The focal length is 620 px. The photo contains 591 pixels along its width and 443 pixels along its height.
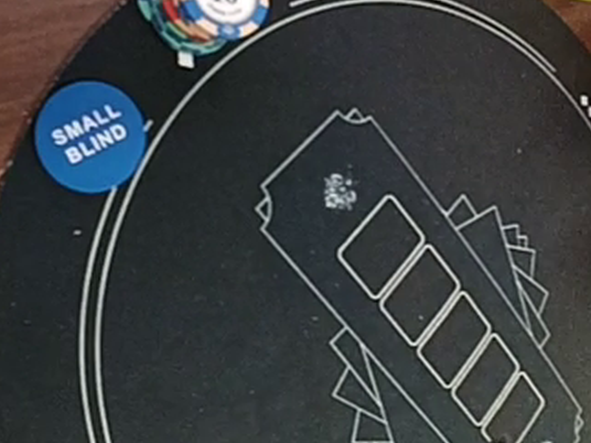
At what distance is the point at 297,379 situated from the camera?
28.7 centimetres

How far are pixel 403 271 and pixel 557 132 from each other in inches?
6.29

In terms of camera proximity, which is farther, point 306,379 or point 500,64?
point 500,64

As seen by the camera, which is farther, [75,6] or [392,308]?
[392,308]

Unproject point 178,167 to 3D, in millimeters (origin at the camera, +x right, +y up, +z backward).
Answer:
(-52, 24, -270)

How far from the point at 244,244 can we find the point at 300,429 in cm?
9.4

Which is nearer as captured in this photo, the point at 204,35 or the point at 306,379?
the point at 204,35

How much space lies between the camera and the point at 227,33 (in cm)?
24.6

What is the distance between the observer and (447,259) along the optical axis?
0.333 meters

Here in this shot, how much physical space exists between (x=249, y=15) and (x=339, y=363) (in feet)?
0.553

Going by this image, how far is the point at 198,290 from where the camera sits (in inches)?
10.60

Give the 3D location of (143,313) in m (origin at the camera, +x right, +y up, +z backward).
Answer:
(-0.065, -0.040, -0.257)

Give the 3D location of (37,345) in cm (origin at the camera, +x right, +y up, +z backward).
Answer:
(-10.5, -5.3, -23.5)

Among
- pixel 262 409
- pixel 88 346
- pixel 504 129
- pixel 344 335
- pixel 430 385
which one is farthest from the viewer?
pixel 504 129

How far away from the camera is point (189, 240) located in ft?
0.884

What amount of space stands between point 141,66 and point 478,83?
203mm

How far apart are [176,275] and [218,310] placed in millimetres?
25

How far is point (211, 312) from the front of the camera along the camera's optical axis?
271mm

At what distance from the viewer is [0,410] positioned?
0.225m

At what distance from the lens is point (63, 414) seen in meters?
0.237

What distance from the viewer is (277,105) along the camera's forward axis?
29.5 centimetres

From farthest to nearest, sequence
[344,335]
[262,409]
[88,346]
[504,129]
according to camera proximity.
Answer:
1. [504,129]
2. [344,335]
3. [262,409]
4. [88,346]

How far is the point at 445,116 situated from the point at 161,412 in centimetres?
21.9
